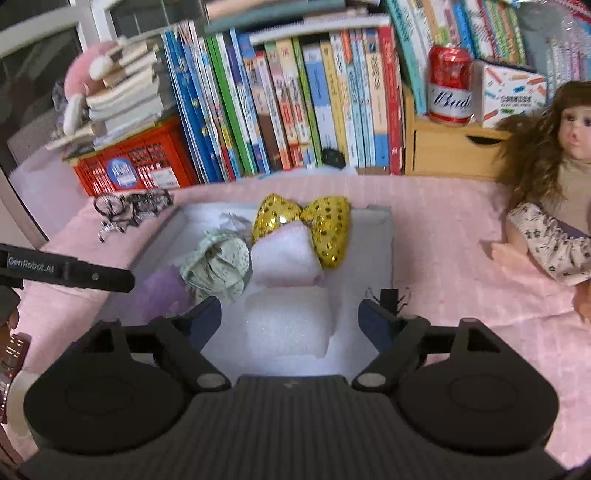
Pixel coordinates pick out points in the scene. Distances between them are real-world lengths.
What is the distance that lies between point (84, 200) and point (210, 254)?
1.846ft

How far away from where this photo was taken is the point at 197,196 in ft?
1.513

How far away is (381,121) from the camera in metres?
0.389

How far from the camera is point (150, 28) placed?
1.828 ft

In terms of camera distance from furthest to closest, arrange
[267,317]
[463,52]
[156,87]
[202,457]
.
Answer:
[156,87], [463,52], [267,317], [202,457]

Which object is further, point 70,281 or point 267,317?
point 267,317

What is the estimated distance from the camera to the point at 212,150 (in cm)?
45.9

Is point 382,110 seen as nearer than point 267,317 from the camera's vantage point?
No

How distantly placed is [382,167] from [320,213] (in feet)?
0.686

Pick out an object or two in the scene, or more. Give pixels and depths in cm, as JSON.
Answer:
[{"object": "white foam block", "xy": [290, 325], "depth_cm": 19.6}]

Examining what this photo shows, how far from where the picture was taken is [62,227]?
1.676 ft

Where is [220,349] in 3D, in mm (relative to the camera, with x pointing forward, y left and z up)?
(237, 67, -108)

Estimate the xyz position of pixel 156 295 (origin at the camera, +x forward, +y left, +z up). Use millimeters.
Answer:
(261, 143, -65)

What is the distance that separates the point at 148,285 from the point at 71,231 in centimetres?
41.1

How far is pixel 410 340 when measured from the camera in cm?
7.3

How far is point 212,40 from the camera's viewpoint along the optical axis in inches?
13.19

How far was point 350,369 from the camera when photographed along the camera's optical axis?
0.656 feet

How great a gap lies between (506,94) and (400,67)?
0.167m
